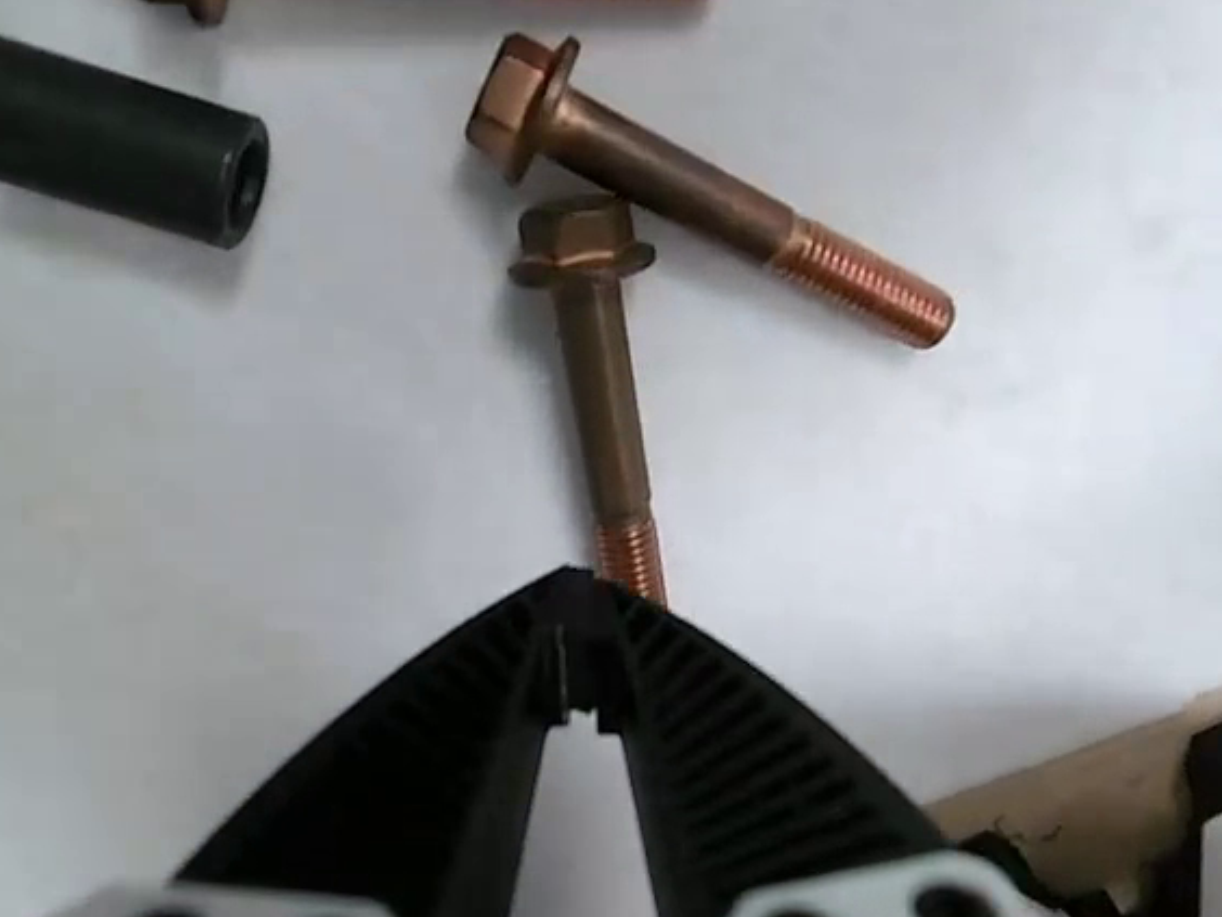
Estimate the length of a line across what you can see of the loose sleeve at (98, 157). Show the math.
Real span ≈ 1.8 cm
Endpoints: (84, 207), (124, 74)
Apparent span = √((124 − 84)² + (207 − 74)²) = 139 px
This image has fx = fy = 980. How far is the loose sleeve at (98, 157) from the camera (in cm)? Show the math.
Distance from the camera = focal length × real span ÷ apparent span = 980 × 1.8 ÷ 139 = 12.7 cm
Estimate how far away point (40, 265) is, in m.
0.144
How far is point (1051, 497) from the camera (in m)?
0.164
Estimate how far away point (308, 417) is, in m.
0.152
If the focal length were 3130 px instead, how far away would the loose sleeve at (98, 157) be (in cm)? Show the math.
Distance from the camera = focal length × real span ÷ apparent span = 3130 × 1.8 ÷ 139 = 40.5 cm
